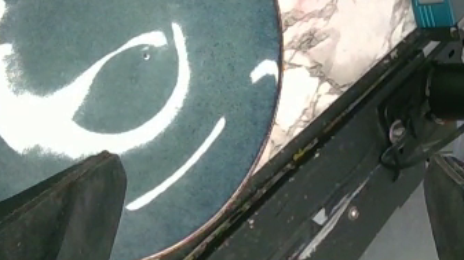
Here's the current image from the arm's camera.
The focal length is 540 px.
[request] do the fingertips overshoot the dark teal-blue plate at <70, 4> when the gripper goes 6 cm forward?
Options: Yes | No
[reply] No
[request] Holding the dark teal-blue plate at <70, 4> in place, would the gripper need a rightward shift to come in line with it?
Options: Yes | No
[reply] No
